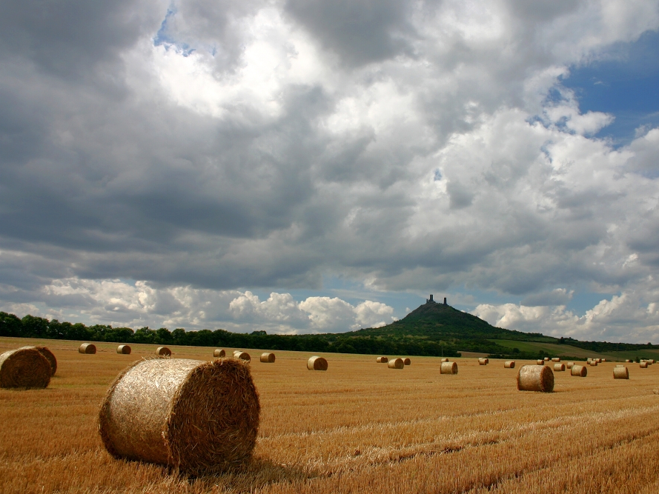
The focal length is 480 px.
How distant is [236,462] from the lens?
702 cm

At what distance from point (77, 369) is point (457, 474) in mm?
19909

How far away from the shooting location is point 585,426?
10.1 m

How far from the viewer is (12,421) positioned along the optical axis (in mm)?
8888

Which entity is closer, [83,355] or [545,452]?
[545,452]

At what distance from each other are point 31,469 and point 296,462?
3.27 meters

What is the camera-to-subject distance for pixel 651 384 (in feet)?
84.8

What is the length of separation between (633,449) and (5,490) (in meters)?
8.71

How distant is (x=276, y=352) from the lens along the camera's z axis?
60174 mm

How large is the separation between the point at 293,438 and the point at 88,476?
3.38m

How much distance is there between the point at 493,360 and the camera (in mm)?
65940

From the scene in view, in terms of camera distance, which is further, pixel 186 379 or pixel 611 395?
pixel 611 395

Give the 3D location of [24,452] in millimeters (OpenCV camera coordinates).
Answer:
(-4196, 2847, 6714)

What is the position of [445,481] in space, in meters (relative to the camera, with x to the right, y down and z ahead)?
(1.42, 2.87, 5.89)

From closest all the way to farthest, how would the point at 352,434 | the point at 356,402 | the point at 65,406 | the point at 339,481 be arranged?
1. the point at 339,481
2. the point at 352,434
3. the point at 65,406
4. the point at 356,402

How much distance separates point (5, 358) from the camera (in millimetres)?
14928

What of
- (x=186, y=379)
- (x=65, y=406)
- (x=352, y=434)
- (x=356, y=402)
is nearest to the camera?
(x=186, y=379)

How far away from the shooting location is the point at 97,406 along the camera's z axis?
433 inches

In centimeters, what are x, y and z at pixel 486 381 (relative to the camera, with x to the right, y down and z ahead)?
(801, 686, 2450)

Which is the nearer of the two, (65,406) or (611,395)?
(65,406)

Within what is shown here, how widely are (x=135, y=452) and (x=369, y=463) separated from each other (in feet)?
10.8

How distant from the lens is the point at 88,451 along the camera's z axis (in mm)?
7123

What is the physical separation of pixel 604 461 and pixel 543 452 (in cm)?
84
